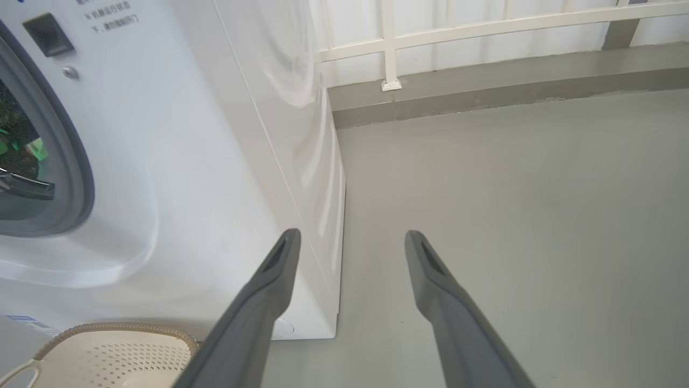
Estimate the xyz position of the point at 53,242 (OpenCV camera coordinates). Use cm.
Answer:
(-34.3, 5.6, 29.6)

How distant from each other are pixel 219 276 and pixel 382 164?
0.571 metres

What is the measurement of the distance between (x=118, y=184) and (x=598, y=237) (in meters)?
0.727

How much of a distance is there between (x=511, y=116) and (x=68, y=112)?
1019mm

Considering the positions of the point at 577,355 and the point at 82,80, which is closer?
the point at 82,80

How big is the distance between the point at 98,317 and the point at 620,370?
744 mm

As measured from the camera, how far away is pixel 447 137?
823mm

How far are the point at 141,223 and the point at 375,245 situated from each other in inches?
16.16

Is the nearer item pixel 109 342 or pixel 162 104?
pixel 162 104

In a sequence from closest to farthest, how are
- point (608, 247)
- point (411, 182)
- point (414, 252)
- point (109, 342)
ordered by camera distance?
1. point (414, 252)
2. point (109, 342)
3. point (608, 247)
4. point (411, 182)

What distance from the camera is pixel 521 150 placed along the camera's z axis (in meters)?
0.708

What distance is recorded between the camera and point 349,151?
0.856 meters

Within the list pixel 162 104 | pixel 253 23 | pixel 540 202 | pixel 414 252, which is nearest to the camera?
pixel 414 252

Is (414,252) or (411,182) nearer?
(414,252)

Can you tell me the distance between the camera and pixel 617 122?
2.380ft

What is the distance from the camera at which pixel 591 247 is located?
46.5 centimetres

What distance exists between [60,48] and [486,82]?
1035mm

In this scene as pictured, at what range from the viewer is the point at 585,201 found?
54.4 centimetres

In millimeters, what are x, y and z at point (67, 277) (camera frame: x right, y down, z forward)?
(-355, 106, 323)

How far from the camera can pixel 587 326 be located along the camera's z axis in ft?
1.229

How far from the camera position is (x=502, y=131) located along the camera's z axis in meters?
0.791

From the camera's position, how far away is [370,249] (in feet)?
1.820

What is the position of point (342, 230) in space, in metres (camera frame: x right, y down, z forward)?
(-0.002, 0.079, 0.586)
